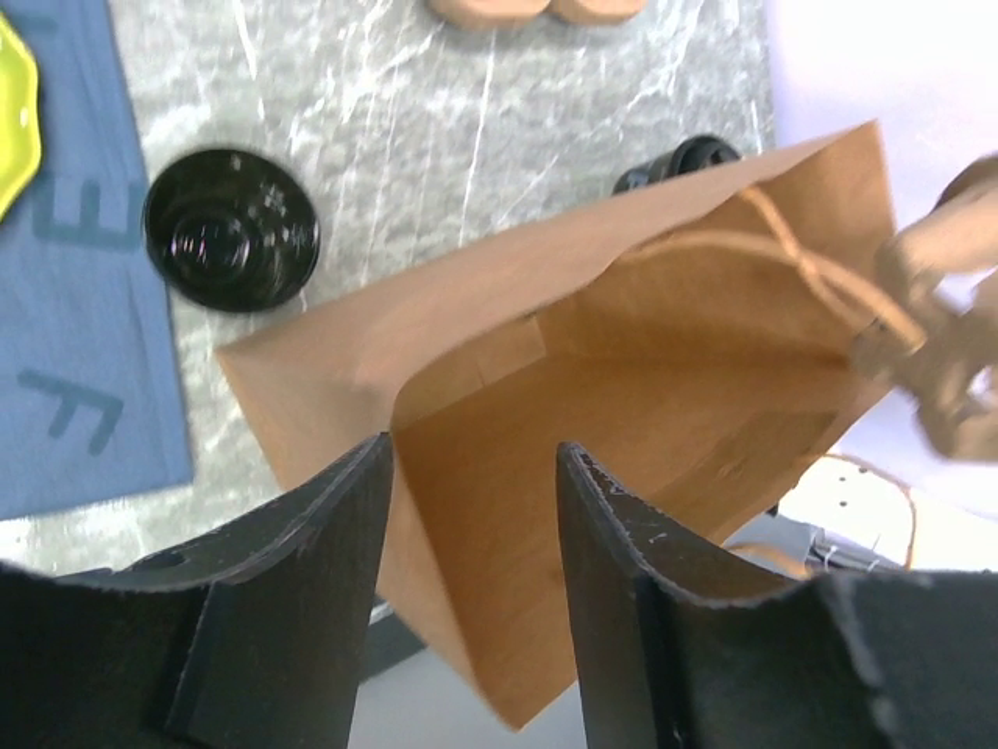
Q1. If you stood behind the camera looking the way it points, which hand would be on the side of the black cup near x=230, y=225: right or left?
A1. left

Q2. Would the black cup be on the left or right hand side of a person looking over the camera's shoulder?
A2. left

